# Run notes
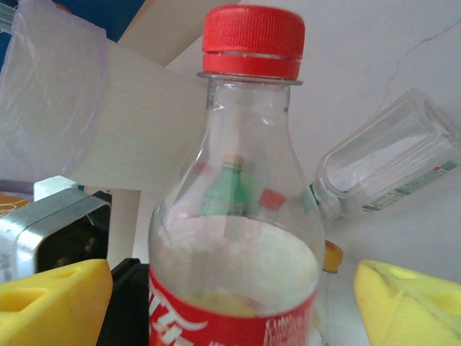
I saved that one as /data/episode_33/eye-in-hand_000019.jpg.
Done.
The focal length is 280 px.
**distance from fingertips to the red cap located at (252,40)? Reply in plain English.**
About 7.3cm.

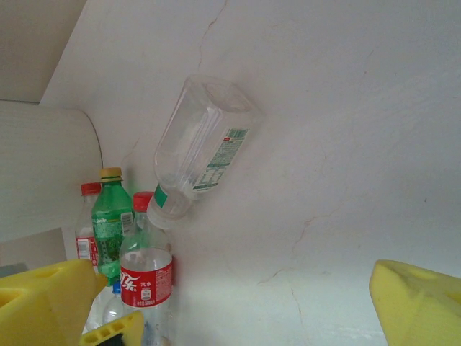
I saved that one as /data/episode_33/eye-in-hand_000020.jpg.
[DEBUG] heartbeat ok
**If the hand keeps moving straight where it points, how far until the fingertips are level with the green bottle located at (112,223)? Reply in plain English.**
Approximately 23.5cm.

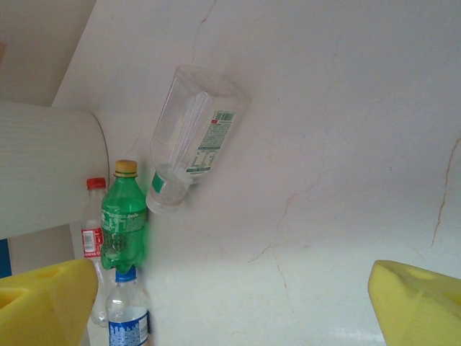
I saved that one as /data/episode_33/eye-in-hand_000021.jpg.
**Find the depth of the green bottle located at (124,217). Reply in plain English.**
Around 39.5cm.

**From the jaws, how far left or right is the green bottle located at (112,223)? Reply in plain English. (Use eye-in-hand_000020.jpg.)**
About 16.0cm to the left, I think.

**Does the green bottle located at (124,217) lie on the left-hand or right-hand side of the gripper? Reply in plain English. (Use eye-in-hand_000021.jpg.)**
Left!

